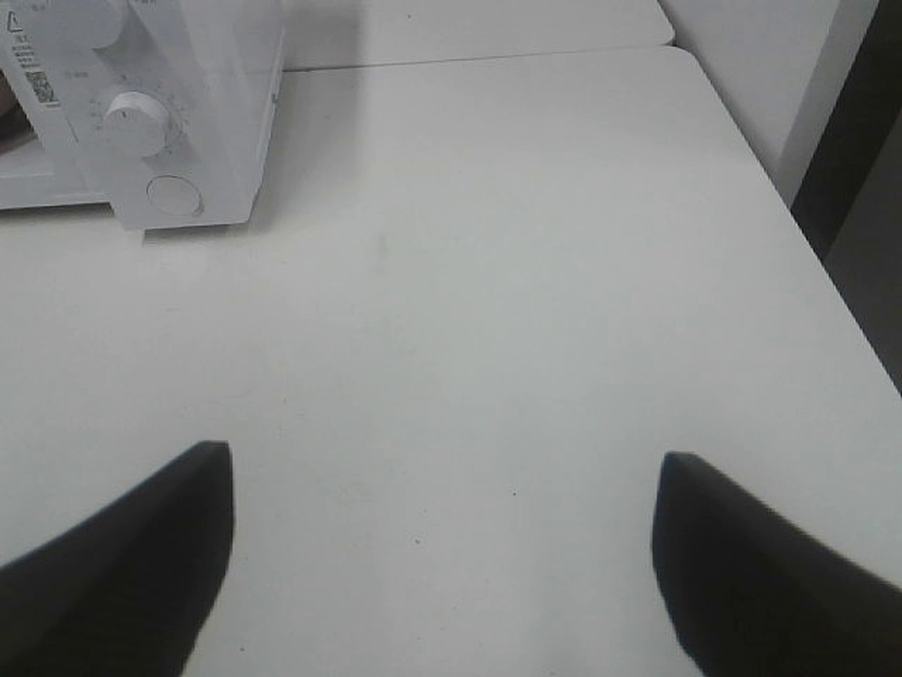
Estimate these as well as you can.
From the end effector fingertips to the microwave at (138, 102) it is 15.8in.
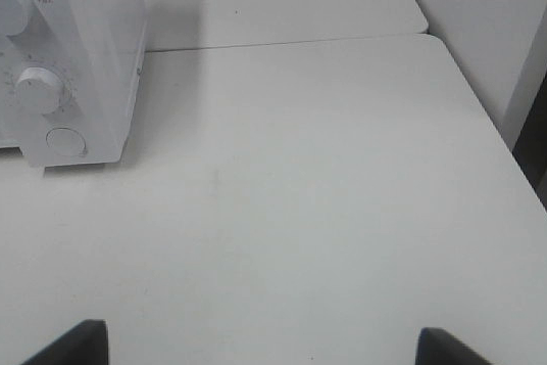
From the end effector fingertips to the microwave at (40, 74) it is 15.8in.
